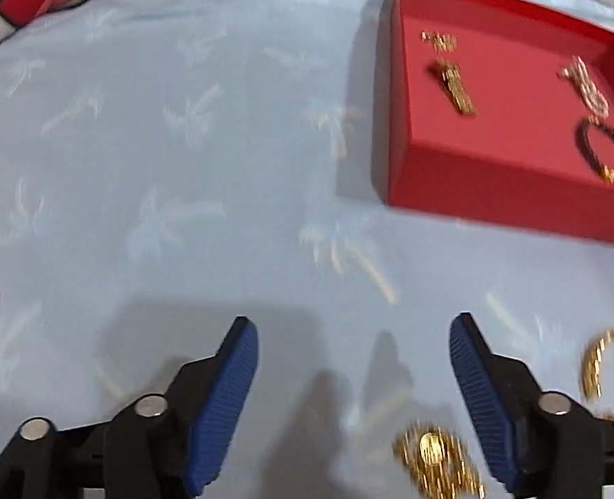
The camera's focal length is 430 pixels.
Say which is more distant from the camera: the spot at pixel <65, 406> or the spot at pixel <302, 241>. -> The spot at pixel <302, 241>
Could you figure out which of the spot at pixel <96, 163> and the spot at pixel <393, 11> is farther away? -> The spot at pixel <393, 11>
which one closer to camera, the spot at pixel <520, 122> or the spot at pixel <441, 460>? -> The spot at pixel <441, 460>
